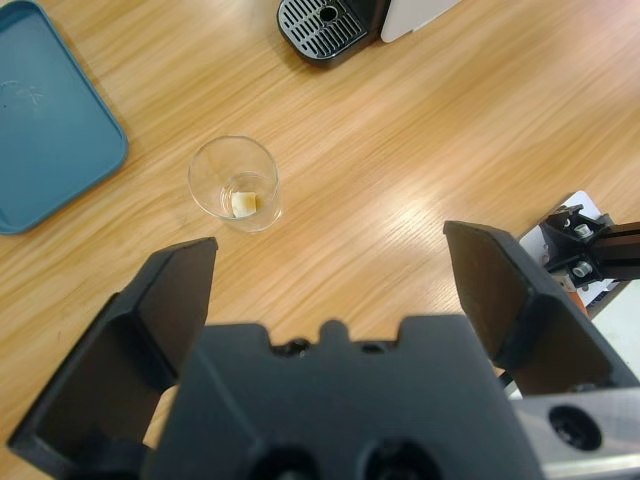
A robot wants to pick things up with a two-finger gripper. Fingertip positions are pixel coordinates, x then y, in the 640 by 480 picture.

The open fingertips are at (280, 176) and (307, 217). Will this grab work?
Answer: No

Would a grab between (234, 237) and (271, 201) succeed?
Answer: No

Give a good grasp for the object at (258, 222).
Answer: [[252, 202], [268, 234]]

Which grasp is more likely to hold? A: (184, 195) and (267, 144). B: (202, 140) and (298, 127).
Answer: A

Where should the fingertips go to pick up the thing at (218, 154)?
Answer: [[184, 186], [270, 146]]

